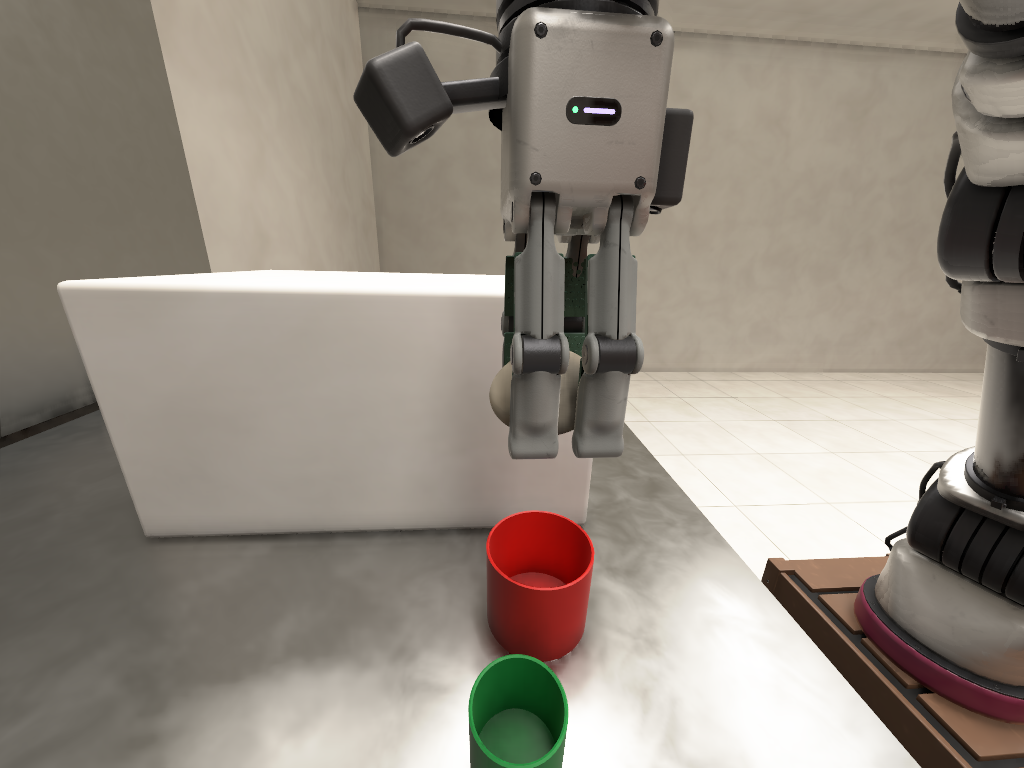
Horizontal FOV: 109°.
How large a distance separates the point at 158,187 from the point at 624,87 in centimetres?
170.5

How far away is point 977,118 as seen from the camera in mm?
209

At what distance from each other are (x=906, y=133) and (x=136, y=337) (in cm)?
670.8

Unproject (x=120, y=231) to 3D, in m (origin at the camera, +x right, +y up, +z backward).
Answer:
(-1.149, 0.447, -1.084)

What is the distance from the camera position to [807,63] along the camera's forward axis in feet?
12.65

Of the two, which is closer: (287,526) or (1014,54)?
(1014,54)

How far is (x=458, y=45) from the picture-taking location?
3596 millimetres

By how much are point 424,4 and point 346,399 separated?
180.99 inches

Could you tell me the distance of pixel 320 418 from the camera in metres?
0.49

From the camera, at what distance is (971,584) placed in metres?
0.45

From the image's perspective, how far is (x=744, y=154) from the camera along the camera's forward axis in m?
4.09

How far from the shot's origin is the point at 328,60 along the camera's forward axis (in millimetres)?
2771

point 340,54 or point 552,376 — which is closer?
point 552,376

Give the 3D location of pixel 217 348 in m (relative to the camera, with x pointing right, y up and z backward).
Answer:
(-0.360, 0.043, -0.451)

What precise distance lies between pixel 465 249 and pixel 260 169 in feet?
7.99

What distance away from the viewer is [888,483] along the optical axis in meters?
2.46

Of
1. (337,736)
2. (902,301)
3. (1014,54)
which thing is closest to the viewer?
(1014,54)

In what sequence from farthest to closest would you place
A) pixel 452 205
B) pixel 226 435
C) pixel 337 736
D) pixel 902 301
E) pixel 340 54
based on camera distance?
pixel 902 301 → pixel 452 205 → pixel 340 54 → pixel 226 435 → pixel 337 736

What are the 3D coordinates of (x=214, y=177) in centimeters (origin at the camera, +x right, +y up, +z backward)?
(-128.8, 89.4, -159.9)

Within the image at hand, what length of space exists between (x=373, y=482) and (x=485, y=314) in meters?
0.29

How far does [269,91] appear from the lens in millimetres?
2009

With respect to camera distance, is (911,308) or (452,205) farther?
(911,308)

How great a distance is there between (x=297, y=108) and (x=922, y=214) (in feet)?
21.78
